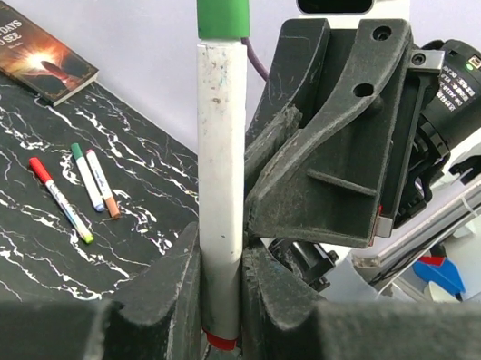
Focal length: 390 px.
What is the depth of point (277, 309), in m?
0.071
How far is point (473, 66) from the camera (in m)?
0.229
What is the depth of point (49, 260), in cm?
44.5
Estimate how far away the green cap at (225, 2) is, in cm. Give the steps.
Physical size: about 1.2 cm
Opposite edges: (197, 2), (248, 2)
Apparent size = 248 - 197 = 51 px
Distance = focal length * physical size / apparent size = 390 * 1.2 / 51 = 9.2 cm
